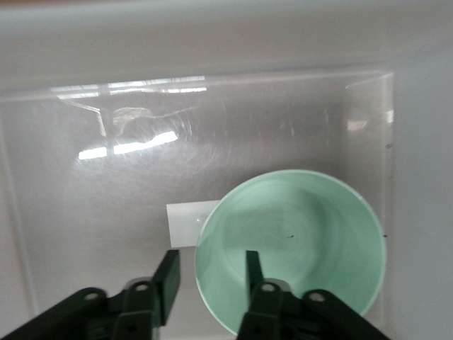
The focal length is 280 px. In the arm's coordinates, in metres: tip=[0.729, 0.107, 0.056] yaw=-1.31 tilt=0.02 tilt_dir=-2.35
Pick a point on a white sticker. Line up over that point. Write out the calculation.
White sticker: pixel (182, 223)
Where the gripper would land: (214, 251)
Error right in the image ≈ -0.025 m
Error up in the image ≈ 0.018 m
Image right, in the arm's axes = (cos(yaw), sin(yaw)) = (cos(-1.31), sin(-1.31)) = (0.258, -0.966)
Image up, in the arm's axes = (-sin(yaw), cos(yaw)) = (0.966, 0.258)
Move = error right * image right + error up * image up = -0.025 * (0.258, -0.966) + 0.018 * (0.966, 0.258) = (0.011, 0.029) m
Goal = tip + move = (0.729, 0.107) + (0.011, 0.029) = (0.740, 0.136) m
Length of the move = sqrt(0.011^2 + 0.029^2) = 0.031 m
Already lined up (within 0.02 m)? 0.031 >= 0.02, so no
